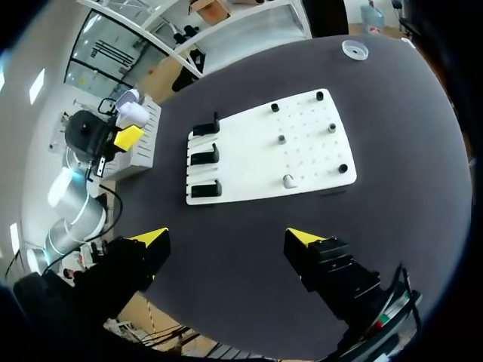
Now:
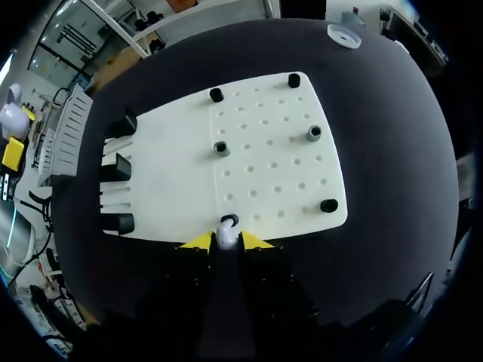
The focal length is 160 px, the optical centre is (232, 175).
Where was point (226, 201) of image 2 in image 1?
[285, 169]
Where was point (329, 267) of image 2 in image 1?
[348, 211]
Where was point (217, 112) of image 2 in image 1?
[276, 118]
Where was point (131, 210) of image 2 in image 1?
[219, 181]
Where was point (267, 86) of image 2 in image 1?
[304, 100]
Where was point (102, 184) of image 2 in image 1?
[189, 168]
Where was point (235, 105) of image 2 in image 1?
[286, 113]
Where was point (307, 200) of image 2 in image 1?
[330, 167]
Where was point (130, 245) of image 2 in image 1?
[215, 207]
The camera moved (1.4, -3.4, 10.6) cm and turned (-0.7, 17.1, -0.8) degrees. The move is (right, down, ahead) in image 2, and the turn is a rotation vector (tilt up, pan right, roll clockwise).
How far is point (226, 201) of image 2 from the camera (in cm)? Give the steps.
In image 1: (285, 169)
Lens distortion: small
With the camera's turn undone = (285, 169) rotated by (0.7, -17.1, 0.8) degrees = (236, 168)
Shift in y = 168 - 201 = -33 px
Pixels from centre = 168 - 175 = -7 px
Depth = (focal length * move down - pixels from centre * move ahead) / shift = (160 * (-3.4) - (-7) * 10.6) / (-33) = (-544 - (-74.2)) / (-33) = -469.8 / (-33) = 14.2 cm
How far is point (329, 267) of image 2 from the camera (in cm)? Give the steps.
In image 1: (348, 211)
Lens distortion: too large to triangulate
Depth by eye ≈ 10.8 cm
